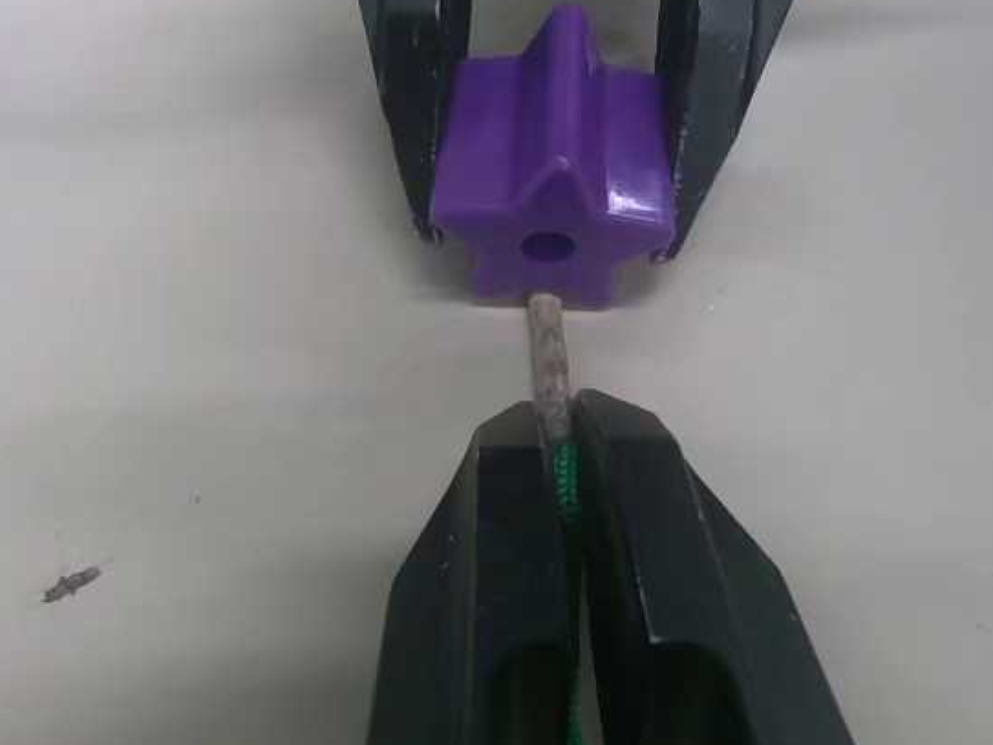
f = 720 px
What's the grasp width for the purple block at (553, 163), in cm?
2.9 cm
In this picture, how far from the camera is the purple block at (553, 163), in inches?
3.3 in
